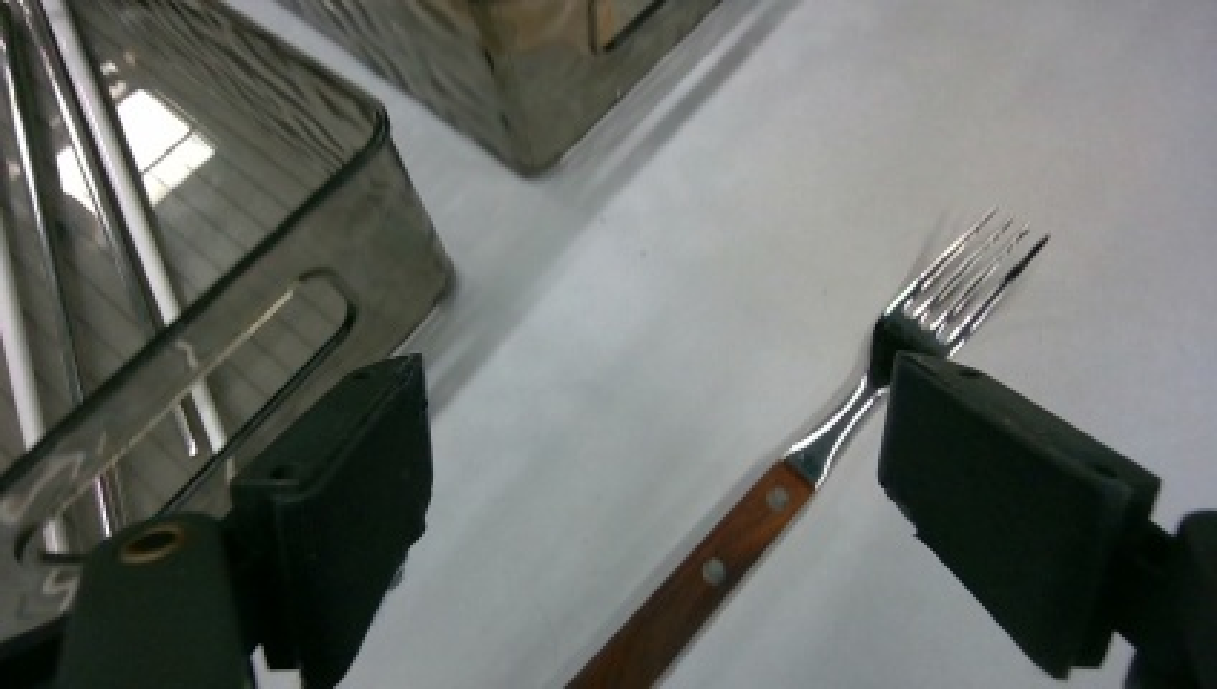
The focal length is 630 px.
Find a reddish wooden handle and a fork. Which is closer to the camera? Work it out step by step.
Reddish wooden handle: at (644, 647), depth ≈ 16.6 cm
Fork: at (931, 320), depth ≈ 19.9 cm
Compare the depths: 16.6 < 19.9
Closer: reddish wooden handle
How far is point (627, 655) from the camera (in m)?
0.166
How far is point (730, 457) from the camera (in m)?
0.186
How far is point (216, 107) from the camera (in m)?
0.237
